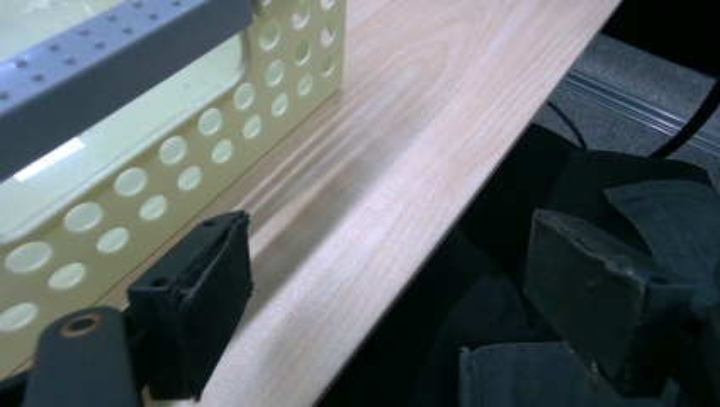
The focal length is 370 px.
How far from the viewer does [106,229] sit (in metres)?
0.107

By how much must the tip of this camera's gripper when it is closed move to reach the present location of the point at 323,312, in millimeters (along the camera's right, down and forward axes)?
(-22, 30, 14)

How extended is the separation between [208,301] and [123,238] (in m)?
0.064

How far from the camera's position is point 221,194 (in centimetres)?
14.8

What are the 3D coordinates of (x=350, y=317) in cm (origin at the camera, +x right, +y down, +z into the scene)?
(-0.3, 3.9, 12.7)

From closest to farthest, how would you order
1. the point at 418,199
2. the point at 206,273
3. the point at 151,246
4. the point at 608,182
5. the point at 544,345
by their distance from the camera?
the point at 206,273, the point at 151,246, the point at 418,199, the point at 544,345, the point at 608,182

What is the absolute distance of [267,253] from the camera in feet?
0.450

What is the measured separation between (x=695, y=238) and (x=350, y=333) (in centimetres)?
24.8

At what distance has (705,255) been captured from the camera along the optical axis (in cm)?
22.9

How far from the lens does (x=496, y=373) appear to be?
0.561 ft

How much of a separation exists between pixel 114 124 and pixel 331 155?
100 mm

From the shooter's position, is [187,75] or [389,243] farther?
[187,75]

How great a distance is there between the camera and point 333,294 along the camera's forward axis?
0.131m

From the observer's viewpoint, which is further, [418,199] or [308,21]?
[418,199]

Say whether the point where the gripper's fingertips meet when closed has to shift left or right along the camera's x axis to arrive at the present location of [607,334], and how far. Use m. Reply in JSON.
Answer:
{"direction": "right", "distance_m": 0.037}

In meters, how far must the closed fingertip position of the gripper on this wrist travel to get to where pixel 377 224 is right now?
0.032

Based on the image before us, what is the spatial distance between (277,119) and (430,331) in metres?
0.126

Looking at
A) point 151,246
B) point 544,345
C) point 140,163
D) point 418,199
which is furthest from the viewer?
point 544,345

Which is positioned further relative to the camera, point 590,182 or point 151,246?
point 590,182

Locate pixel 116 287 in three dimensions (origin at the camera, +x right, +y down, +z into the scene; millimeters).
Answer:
(-82, 28, 122)

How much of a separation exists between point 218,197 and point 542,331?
0.174 meters

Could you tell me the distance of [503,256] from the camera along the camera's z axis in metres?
0.273

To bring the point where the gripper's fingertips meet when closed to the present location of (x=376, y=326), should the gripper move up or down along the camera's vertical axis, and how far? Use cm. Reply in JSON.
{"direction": "down", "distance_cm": 3.5}

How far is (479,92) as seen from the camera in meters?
0.187

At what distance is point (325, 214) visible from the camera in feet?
0.482

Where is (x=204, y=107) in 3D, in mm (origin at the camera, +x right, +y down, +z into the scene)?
(-48, -30, 113)

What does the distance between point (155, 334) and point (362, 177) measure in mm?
107
